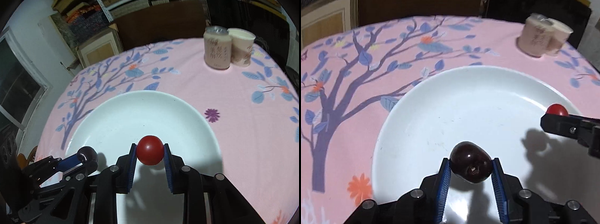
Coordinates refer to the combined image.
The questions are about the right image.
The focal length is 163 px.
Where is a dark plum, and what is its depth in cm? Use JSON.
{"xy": [471, 165], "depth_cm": 10.5}
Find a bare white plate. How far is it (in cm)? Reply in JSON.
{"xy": [424, 118], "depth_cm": 16.6}
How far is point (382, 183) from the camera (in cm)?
10.7
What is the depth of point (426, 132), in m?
0.163
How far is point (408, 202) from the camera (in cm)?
6.6
